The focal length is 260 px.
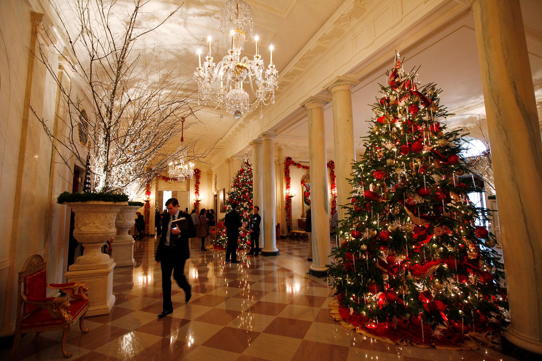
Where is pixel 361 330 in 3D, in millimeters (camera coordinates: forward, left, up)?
(2910, -1006, -1677)

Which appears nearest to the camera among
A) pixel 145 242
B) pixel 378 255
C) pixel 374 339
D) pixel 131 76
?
pixel 374 339

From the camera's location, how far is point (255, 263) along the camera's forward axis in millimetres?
6930

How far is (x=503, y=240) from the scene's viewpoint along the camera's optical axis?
8.17 feet

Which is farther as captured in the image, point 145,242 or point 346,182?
point 145,242

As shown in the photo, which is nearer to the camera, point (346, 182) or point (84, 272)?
point (84, 272)

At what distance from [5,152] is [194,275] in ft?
12.6

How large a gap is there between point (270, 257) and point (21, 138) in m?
6.31

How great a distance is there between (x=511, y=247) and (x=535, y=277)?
0.27m

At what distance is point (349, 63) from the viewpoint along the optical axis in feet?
15.7

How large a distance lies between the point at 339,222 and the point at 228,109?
293 centimetres

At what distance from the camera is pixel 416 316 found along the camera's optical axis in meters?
2.84

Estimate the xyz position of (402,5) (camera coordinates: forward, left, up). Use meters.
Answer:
(3.77, -1.91, 2.53)

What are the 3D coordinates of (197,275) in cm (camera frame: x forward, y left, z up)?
(570, 160, -206)

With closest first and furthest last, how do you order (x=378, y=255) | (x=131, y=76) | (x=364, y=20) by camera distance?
(x=378, y=255) < (x=364, y=20) < (x=131, y=76)

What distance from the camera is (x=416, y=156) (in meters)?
3.14

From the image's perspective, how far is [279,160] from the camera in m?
13.1

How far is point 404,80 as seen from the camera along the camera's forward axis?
3459mm

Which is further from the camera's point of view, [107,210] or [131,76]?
[131,76]

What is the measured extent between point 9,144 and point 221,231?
23.9ft

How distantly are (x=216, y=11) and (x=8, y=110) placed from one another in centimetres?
342

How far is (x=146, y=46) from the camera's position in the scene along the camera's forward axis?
5.50 metres

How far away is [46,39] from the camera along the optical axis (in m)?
3.72
